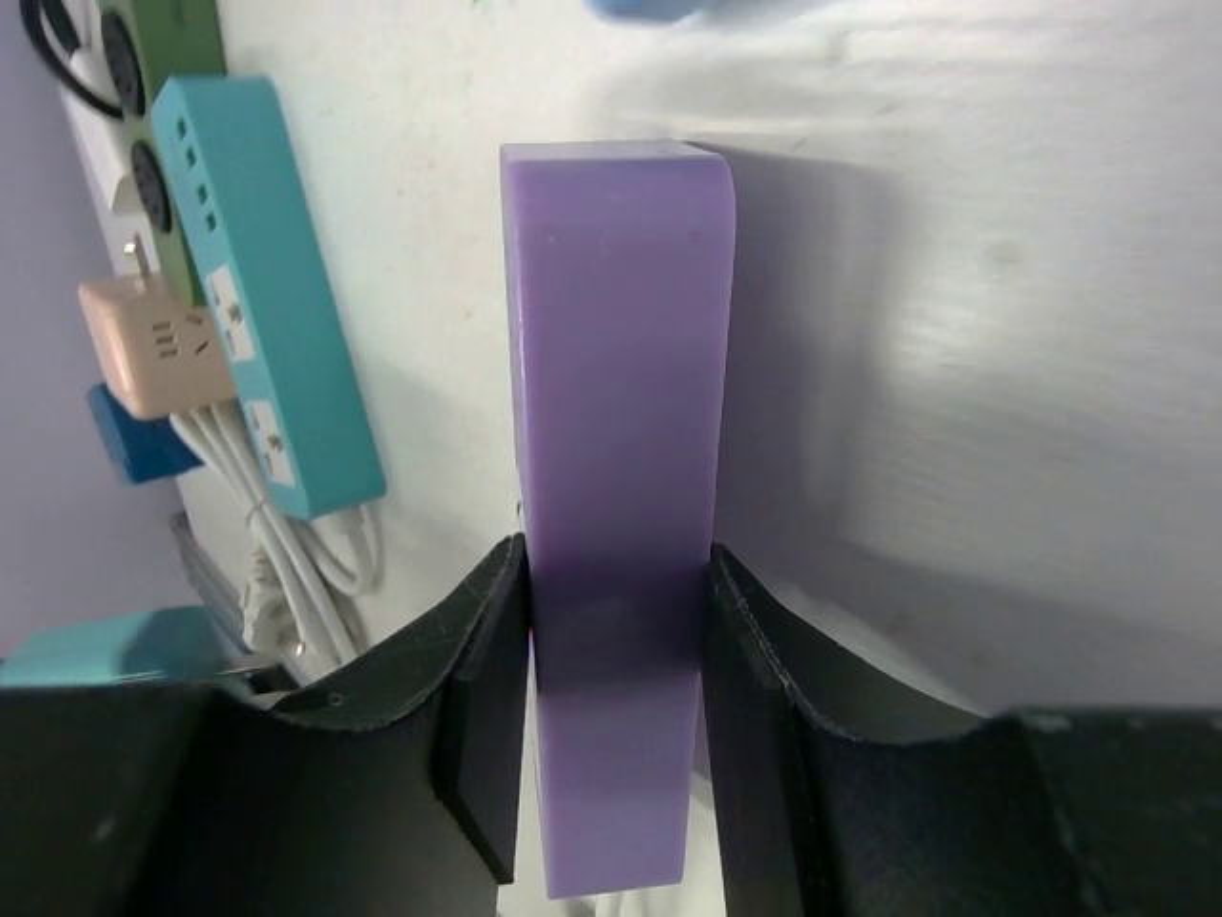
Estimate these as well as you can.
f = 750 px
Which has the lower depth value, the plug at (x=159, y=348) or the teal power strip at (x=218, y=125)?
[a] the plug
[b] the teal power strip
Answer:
b
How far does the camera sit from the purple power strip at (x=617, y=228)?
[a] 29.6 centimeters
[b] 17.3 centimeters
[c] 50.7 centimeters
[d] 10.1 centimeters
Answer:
d
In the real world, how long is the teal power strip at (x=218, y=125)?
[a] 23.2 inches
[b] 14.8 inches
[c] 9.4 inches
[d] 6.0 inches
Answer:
d
